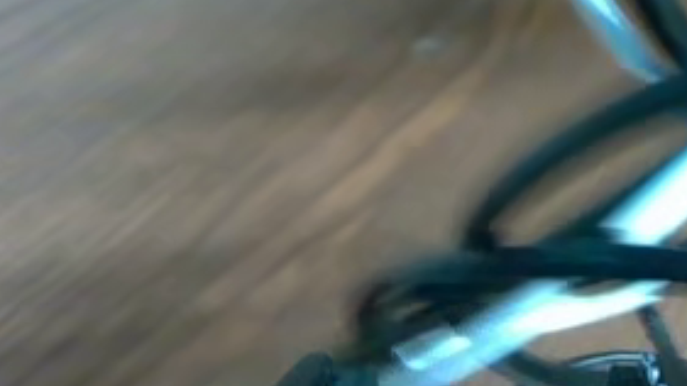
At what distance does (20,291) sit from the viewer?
1.180 ft

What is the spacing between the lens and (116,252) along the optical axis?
1.217ft

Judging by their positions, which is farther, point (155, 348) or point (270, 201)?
point (270, 201)

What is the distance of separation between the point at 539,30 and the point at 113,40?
0.240m

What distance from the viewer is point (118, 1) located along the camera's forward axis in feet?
1.538

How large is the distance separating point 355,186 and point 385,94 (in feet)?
0.210

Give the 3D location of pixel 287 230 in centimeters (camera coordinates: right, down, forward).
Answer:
(-2.4, 1.7, 37.8)

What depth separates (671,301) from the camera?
1.161 ft

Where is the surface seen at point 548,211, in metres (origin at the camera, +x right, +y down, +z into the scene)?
(0.101, 0.009, 0.384)

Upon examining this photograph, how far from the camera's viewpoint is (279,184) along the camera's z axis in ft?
1.289

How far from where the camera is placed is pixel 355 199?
388 mm

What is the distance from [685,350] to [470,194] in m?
0.124

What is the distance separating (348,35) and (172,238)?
15.7 centimetres

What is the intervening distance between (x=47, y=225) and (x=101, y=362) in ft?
0.240

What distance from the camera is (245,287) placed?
1.182 ft

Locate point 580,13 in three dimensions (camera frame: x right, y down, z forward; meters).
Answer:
(0.148, -0.112, 0.475)

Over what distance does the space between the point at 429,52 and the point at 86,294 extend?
0.215m

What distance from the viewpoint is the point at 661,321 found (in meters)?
0.348

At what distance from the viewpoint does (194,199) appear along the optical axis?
1.273ft
